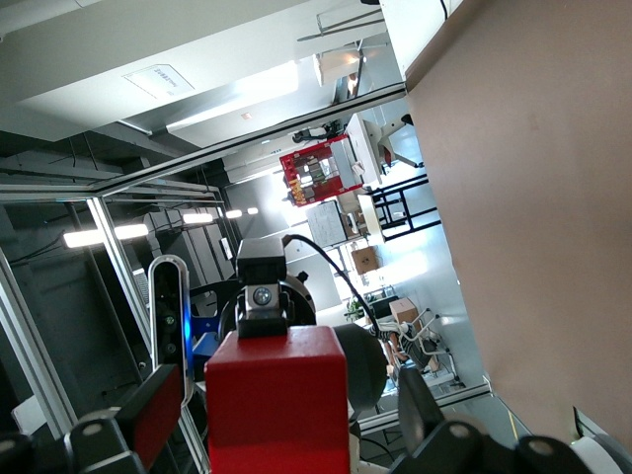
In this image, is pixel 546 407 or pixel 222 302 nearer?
pixel 222 302

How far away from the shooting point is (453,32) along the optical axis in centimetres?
88.4

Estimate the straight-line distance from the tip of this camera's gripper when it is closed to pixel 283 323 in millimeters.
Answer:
27

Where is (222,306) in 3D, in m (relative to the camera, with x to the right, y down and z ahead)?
(-0.073, 0.051, 0.289)

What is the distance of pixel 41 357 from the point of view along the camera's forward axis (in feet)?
2.899

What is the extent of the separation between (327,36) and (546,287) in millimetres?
2599

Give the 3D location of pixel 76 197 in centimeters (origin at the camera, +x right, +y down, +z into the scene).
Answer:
(-82.1, -13.8, 128.6)

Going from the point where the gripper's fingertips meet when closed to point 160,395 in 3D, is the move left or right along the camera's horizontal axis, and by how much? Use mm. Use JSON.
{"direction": "left", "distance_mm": 44}

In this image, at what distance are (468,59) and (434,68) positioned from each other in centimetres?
20.3

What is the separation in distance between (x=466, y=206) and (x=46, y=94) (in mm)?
2735

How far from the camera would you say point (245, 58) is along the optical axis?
9.193ft

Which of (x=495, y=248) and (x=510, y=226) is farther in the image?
(x=495, y=248)

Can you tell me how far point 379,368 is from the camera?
0.307 meters

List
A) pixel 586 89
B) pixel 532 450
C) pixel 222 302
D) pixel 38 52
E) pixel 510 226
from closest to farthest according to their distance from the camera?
pixel 532 450 < pixel 222 302 < pixel 586 89 < pixel 510 226 < pixel 38 52

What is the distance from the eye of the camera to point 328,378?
0.494ft

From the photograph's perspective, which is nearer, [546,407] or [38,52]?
[546,407]

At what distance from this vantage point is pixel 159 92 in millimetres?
2932

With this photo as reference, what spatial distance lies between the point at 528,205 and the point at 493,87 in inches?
10.19

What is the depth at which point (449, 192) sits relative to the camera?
124.8 cm

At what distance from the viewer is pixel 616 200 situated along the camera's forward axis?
1.833 feet

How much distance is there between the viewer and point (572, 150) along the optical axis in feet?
2.025

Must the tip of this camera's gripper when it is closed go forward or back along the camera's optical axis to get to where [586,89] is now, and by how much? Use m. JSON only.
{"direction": "forward", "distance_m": 0.386}

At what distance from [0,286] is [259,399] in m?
0.986

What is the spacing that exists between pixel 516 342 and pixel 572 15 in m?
0.846

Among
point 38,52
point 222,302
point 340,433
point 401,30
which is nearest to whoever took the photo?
point 340,433

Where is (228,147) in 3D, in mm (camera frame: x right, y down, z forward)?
(-312, -316, 1324)

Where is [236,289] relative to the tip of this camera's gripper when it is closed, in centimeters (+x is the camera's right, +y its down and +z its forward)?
(-5.1, -2.1, 12.5)
